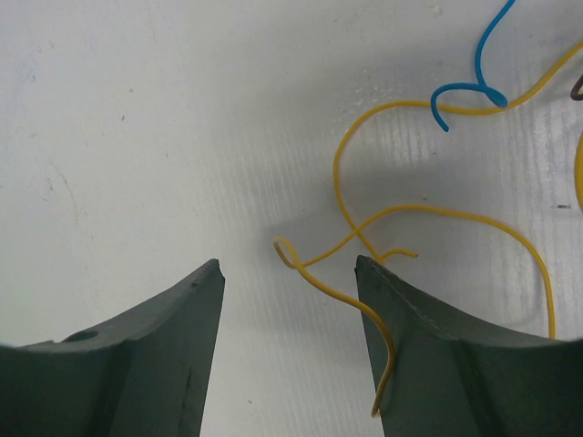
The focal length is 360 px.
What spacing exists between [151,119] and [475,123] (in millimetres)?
158

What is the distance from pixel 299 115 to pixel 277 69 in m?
0.022

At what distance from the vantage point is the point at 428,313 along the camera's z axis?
86 millimetres

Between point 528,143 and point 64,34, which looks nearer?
point 528,143

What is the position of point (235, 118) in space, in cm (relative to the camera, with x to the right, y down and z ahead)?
(-2.8, -5.0, 17.1)

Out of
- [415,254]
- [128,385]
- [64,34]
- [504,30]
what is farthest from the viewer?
[64,34]

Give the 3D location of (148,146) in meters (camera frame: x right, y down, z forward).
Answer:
(-0.080, -0.043, 0.197)

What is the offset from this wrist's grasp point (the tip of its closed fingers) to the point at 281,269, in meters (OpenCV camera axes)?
(-0.004, 0.006, 0.030)

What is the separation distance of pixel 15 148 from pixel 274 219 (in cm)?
20.4

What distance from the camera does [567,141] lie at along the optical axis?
0.397 feet

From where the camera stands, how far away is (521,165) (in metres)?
0.128

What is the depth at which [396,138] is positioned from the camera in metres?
0.143

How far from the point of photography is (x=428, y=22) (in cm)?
13.0

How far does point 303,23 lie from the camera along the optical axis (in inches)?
5.83

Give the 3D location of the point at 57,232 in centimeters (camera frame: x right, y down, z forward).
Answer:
(-16.5, 0.6, 24.7)

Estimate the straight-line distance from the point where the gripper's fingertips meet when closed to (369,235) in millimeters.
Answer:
38

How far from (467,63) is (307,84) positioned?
0.063 m

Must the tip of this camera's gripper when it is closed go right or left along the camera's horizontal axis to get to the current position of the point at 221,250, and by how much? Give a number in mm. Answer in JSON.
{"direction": "left", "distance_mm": 37}

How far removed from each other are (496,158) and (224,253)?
134 mm

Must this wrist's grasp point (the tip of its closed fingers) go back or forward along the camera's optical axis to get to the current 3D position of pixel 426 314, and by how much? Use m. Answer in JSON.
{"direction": "back", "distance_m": 0.063}

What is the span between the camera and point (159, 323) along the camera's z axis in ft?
0.270

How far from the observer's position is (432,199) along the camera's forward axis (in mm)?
143

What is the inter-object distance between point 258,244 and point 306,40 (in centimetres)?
9.7

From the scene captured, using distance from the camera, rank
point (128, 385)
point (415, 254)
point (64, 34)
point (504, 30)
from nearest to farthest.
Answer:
point (128, 385) → point (504, 30) → point (415, 254) → point (64, 34)

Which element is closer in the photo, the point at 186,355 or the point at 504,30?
the point at 186,355

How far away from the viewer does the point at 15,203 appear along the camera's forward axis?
0.261 m

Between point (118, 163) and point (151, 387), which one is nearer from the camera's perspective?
point (151, 387)
